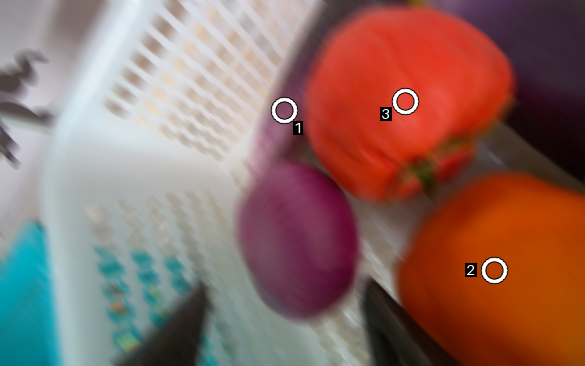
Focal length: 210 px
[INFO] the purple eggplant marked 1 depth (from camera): 12.4 cm
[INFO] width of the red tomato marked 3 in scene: 7.3 cm
